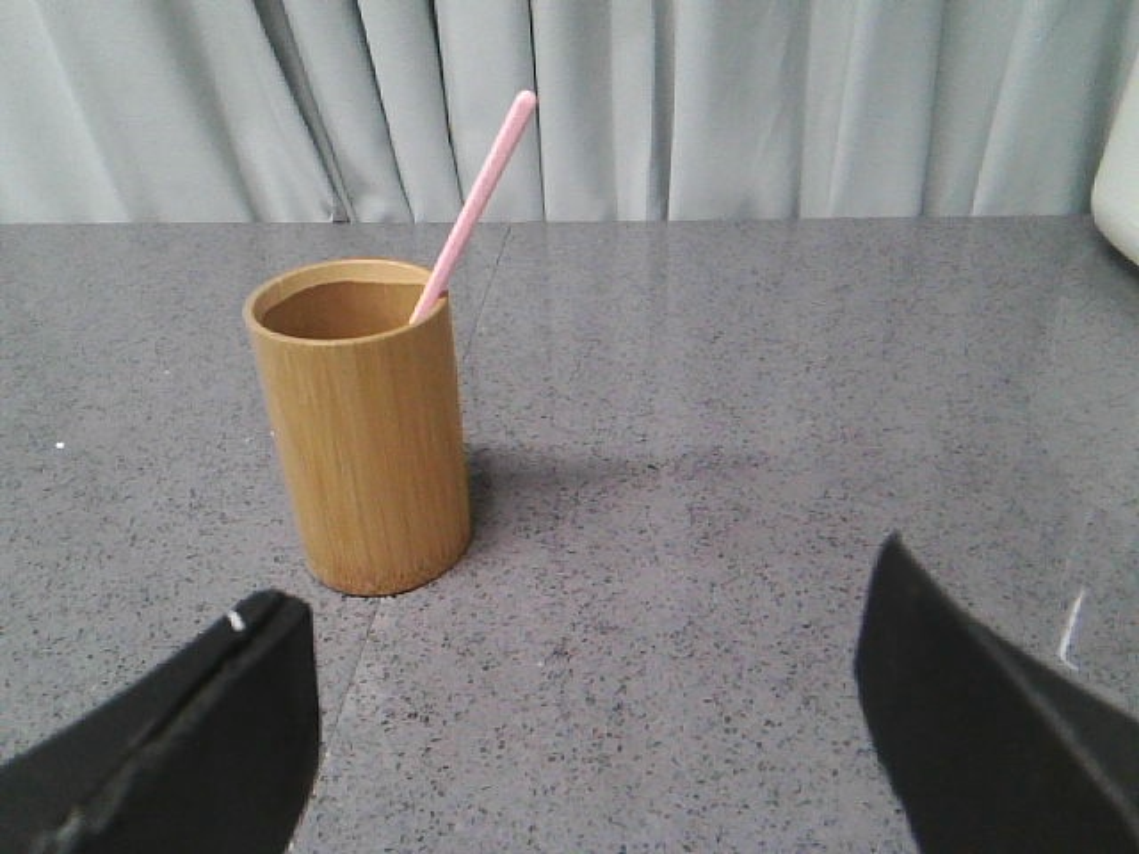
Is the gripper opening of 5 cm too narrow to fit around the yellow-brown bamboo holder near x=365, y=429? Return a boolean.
true
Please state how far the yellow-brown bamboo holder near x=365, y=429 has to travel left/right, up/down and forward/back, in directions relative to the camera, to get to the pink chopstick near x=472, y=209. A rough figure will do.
right by 4 cm, up by 9 cm, back by 1 cm
